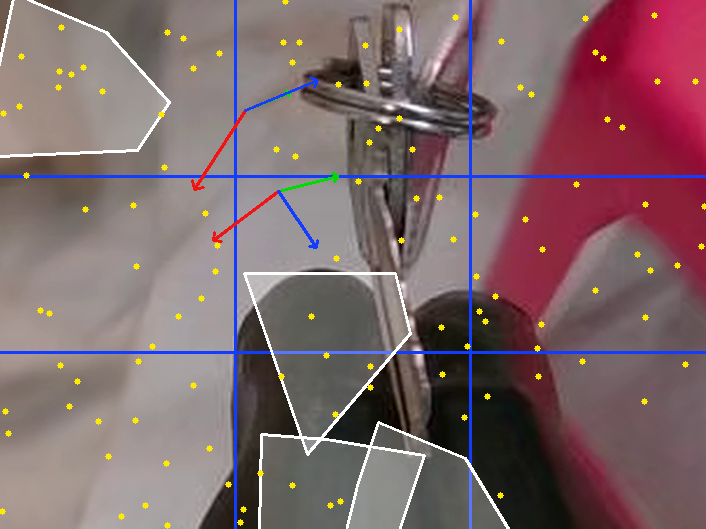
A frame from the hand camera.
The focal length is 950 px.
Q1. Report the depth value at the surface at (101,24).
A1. Around 0.918 m.

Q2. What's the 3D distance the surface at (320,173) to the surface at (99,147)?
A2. Around 0.210 m.

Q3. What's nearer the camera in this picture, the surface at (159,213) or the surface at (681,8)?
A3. The surface at (681,8).

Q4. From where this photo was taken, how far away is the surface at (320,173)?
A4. Around 0.828 m.

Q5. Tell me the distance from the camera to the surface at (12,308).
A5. Around 0.813 m.

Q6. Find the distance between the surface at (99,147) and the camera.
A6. Around 0.866 m.

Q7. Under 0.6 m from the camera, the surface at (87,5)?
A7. Nope.

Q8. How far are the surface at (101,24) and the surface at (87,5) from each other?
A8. Around 0.029 m.

